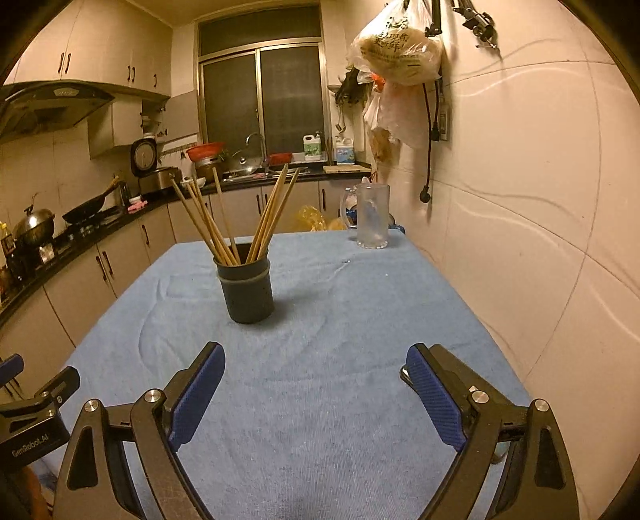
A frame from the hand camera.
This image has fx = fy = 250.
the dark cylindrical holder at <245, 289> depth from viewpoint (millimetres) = 330
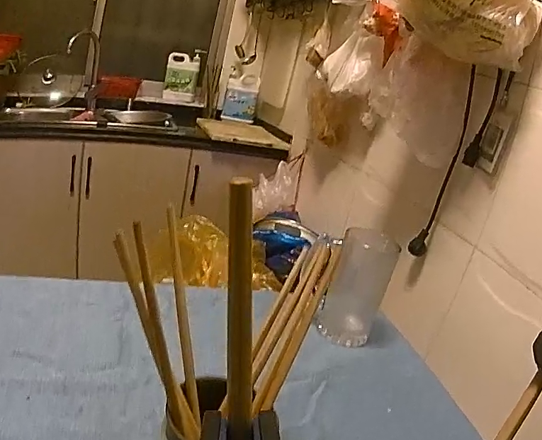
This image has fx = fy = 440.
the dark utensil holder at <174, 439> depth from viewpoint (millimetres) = 260
